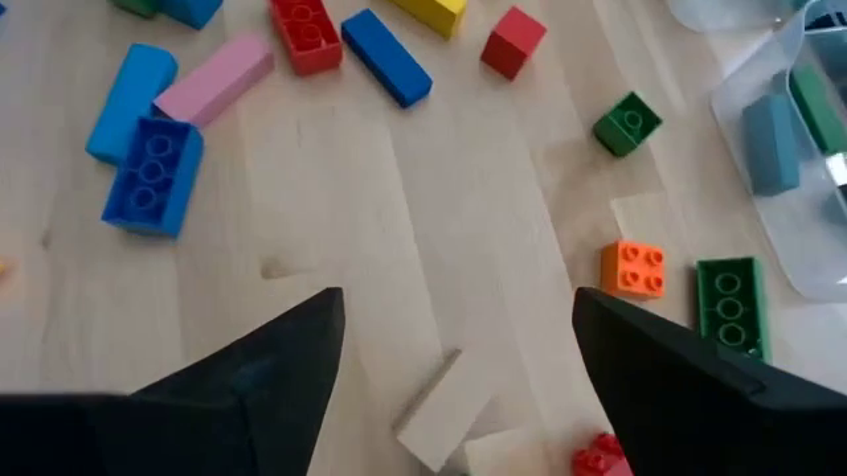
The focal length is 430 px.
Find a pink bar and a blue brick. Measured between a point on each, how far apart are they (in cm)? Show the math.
Pink bar: at (195, 99), depth: about 25.9 cm
Blue brick: at (377, 48), depth: about 28.8 cm
Difference across the image: about 11.7 cm
Depth difference = 28.8 - 25.9 = 2.9 cm
Total distance = sqrt(difference across the image^2 + depth difference^2) = sqrt(11.7^2 + 2.9^2) = 12.1 cm
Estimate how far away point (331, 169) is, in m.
0.275
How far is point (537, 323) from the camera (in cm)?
26.8
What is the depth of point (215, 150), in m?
0.267
